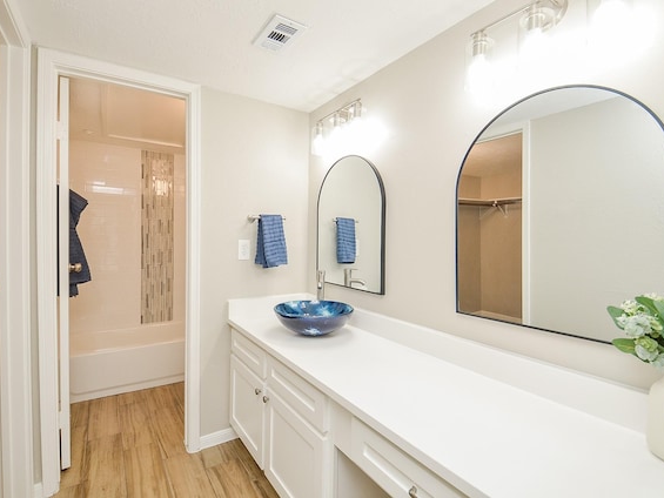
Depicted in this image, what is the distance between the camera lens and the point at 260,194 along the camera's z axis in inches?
88.4

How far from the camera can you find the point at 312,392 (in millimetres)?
1292

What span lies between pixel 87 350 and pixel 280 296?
2.04 m

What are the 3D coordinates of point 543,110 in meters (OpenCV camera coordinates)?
(0.72, -0.47, 1.19)

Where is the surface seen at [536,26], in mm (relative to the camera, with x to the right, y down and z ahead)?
(669, -730, 1133)

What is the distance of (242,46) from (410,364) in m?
1.65

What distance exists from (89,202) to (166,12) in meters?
2.48

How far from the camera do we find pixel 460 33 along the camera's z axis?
143cm

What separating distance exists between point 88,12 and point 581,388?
2262 mm

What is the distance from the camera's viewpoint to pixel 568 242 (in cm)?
113

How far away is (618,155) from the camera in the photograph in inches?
40.4

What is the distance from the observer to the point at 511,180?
1.28 m

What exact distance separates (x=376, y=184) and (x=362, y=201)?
0.52 ft

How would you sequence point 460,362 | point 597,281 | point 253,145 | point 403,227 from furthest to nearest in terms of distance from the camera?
point 253,145
point 403,227
point 460,362
point 597,281

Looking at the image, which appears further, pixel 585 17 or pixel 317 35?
pixel 317 35

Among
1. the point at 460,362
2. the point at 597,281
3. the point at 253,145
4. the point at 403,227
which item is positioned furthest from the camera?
the point at 253,145

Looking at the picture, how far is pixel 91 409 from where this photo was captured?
2524mm

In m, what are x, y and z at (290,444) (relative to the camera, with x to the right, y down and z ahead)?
(-0.18, 0.83, 1.43)

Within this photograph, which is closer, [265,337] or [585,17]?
[585,17]

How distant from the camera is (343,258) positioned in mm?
2118

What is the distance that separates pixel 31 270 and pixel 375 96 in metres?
1.96

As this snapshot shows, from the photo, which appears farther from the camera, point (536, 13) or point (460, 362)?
point (460, 362)

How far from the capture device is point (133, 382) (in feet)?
9.24
